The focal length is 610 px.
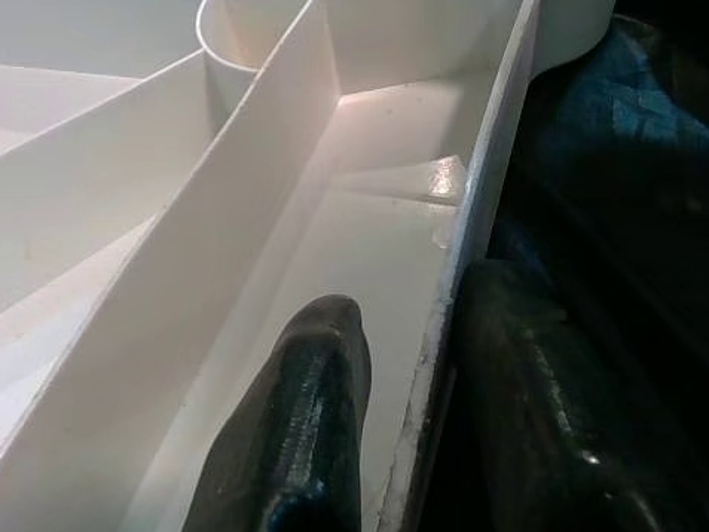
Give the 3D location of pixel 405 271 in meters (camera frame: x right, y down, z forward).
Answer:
(0.013, 0.001, 0.151)

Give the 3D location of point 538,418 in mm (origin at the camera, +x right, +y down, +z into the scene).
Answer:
(19, 16, 63)

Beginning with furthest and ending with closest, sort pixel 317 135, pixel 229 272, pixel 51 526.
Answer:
pixel 317 135 > pixel 229 272 > pixel 51 526

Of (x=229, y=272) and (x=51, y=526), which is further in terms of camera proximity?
(x=229, y=272)

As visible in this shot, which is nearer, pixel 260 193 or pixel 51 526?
pixel 51 526

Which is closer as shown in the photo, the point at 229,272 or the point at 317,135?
the point at 229,272

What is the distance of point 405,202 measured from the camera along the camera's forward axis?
0.165 metres

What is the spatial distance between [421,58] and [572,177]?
0.212 feet

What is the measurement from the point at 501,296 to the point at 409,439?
0.022 meters

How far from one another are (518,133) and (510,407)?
0.127 metres

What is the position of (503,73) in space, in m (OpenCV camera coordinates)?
(0.037, -0.047, 0.147)

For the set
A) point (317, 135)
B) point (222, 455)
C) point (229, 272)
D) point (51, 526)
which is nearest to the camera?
point (222, 455)

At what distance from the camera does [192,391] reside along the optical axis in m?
0.137

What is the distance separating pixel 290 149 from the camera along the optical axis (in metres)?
0.174

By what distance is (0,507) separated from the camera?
90 mm

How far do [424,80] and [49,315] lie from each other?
0.438ft

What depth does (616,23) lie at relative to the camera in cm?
20.2

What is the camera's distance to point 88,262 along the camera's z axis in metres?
0.166

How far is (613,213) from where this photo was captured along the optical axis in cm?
15.7

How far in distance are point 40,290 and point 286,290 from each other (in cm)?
6.8

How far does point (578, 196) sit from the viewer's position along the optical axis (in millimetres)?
162

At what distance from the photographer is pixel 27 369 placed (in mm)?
148
